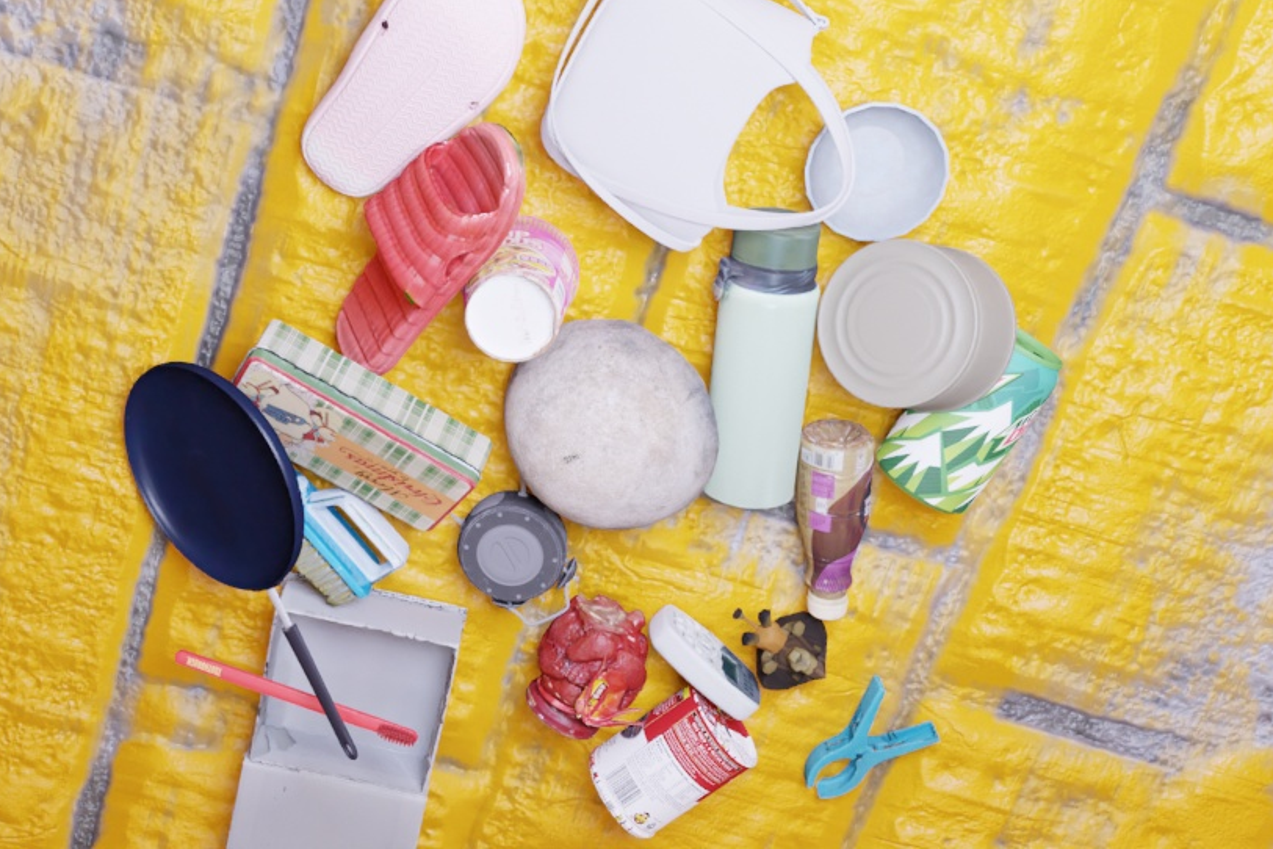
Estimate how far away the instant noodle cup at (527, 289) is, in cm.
109.4
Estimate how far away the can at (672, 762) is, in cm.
123.5
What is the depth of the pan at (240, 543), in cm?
115.6
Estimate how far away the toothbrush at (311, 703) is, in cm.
118.6
